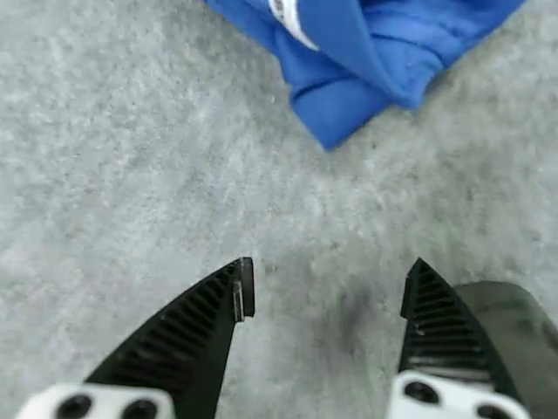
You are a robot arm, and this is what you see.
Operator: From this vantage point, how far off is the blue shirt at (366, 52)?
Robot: About 0.090 m
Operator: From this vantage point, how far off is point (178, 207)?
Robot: About 0.142 m
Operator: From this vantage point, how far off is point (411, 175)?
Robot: About 0.146 m
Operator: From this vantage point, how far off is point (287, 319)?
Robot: About 0.155 m
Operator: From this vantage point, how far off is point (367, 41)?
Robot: About 0.088 m
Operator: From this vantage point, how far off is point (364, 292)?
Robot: About 0.155 m
